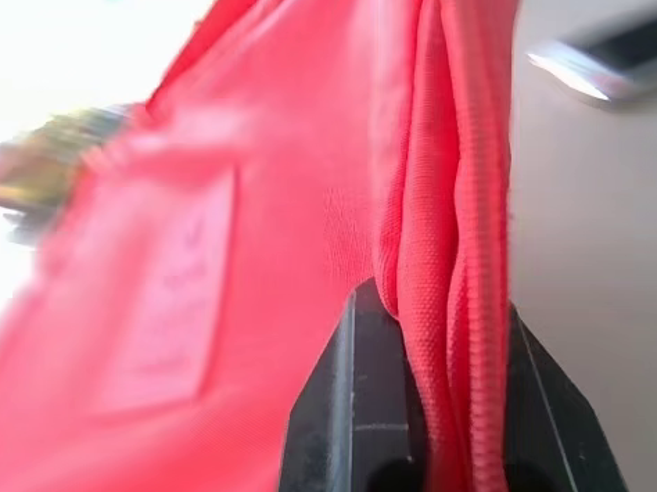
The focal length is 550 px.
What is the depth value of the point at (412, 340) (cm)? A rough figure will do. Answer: about 7 cm
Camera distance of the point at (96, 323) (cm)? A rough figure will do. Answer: about 21 cm
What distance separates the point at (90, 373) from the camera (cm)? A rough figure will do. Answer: about 19 cm
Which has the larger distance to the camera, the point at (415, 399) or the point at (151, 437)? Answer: the point at (151, 437)
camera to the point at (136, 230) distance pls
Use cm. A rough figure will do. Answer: about 23 cm
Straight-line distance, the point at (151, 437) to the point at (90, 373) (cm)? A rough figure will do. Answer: about 5 cm
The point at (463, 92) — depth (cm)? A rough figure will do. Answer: about 7 cm
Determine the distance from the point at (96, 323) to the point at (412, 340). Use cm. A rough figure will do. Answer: about 17 cm
